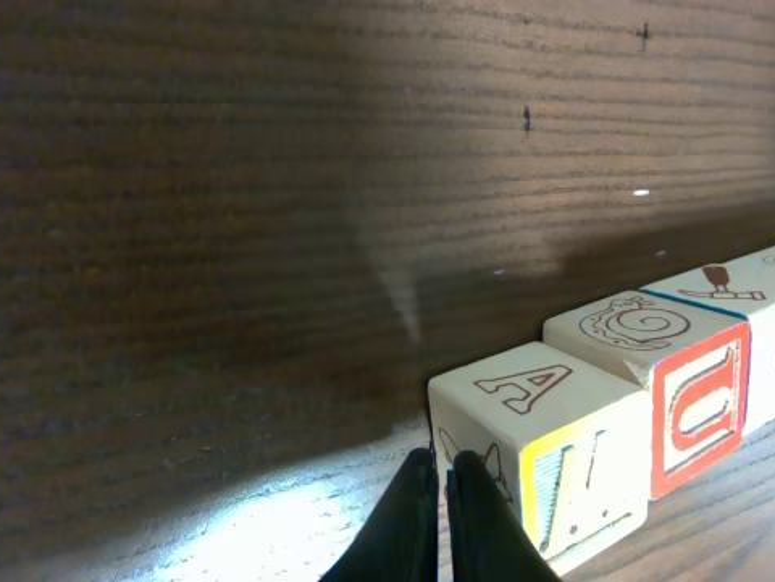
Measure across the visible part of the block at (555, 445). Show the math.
Real span ≈ 4.6 cm
Edge pixels: (460, 369), (645, 517)
Span in pixels = √((645 - 460)² + (517 - 369)²) = 237 px
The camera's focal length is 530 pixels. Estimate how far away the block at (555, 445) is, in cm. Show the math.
Distance = focal length × real span / span in pixels = 530 × 4.6 / 237 = 10.3 cm
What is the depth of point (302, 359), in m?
0.096
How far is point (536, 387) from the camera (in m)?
0.101
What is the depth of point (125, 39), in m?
0.074
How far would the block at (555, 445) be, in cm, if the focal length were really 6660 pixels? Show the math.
Distance = focal length × real span / span in pixels = 6660 × 4.6 / 237 = 129.3 cm
